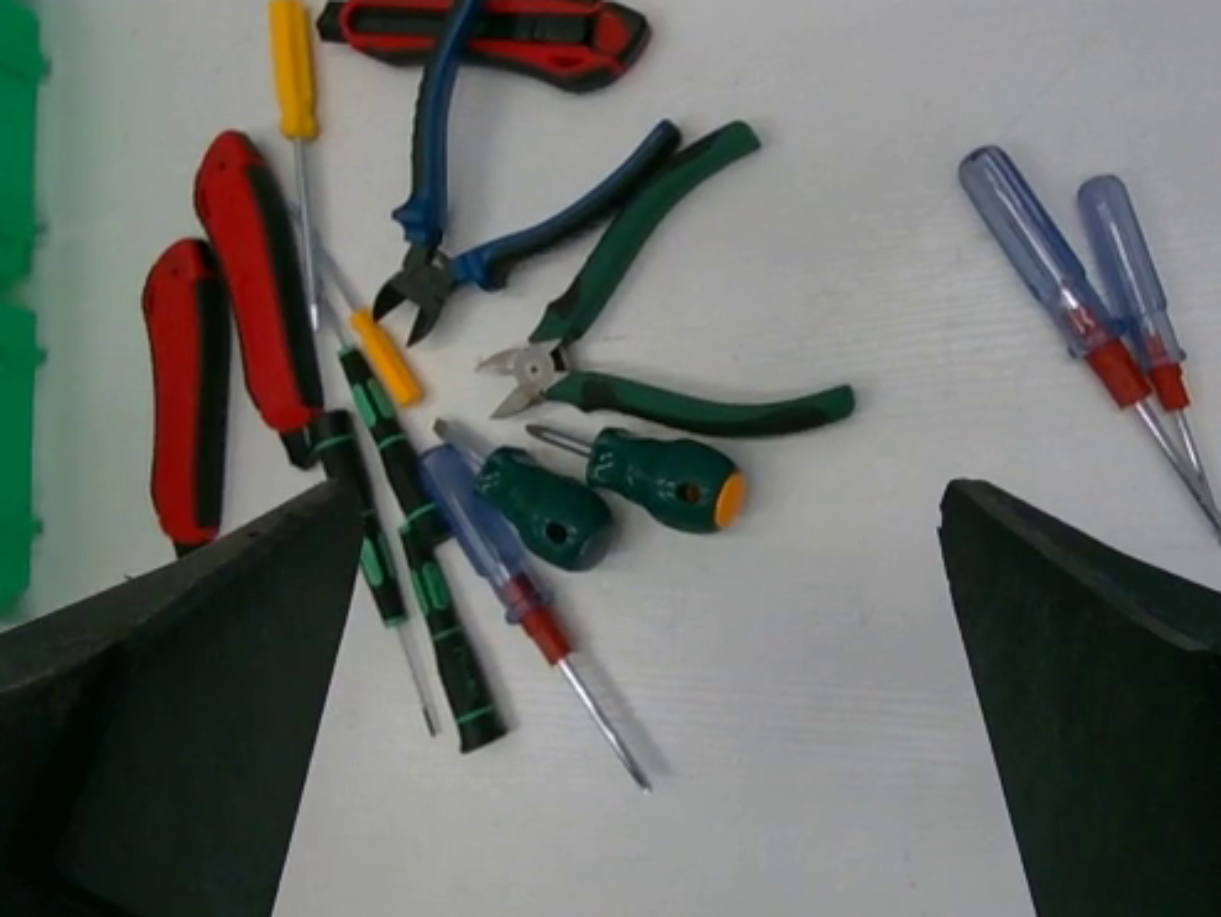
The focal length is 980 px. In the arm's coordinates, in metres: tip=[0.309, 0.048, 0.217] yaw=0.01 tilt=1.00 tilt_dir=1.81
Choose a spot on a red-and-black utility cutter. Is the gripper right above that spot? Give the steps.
Red-and-black utility cutter: at (495, 25)
Spot straight below the gripper: (860, 481)
Offset right in the image ≈ -0.140 m
Offset up in the image ≈ 0.192 m
Image right, in the arm's axes = (cos(yaw), sin(yaw)) = (cos(0.01), sin(0.01)) = (1.000, 0.010)
Image up, in the arm's axes = (-sin(yaw), cos(yaw)) = (-0.010, 1.000)
Move = offset right × image right + offset up × image up = -0.140 × (1.000, 0.010) + 0.192 × (-0.010, 1.000) = (-0.142, 0.191) m
Target = tip + move = (0.309, 0.048) + (-0.142, 0.191) = (0.167, 0.239) m
Length of the move = √((-0.142)² + 0.191²) = 0.238 m
Lined up (within 0.02 m)? 0.238 ≥ 0.02, so no
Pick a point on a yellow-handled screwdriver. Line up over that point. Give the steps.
Yellow-handled screwdriver: at (297, 67)
Spot straight below the gripper: (860, 481)
Offset right in the image ≈ -0.246 m
Offset up in the image ≈ 0.192 m
Image right, in the arm's axes = (cos(yaw), sin(yaw)) = (cos(0.01), sin(0.01)) = (1.000, 0.010)
Image up, in the arm's axes = (-sin(yaw), cos(yaw)) = (-0.010, 1.000)
Move = offset right × image right + offset up × image up = -0.246 × (1.000, 0.010) + 0.192 × (-0.010, 1.000) = (-0.248, 0.190) m
Target = tip + move = (0.309, 0.048) + (-0.248, 0.190) = (0.061, 0.238) m
Length of the move = √((-0.248)² + 0.190²) = 0.312 m
Already lined up (within 0.02 m)? 0.312 ≥ 0.02, so no
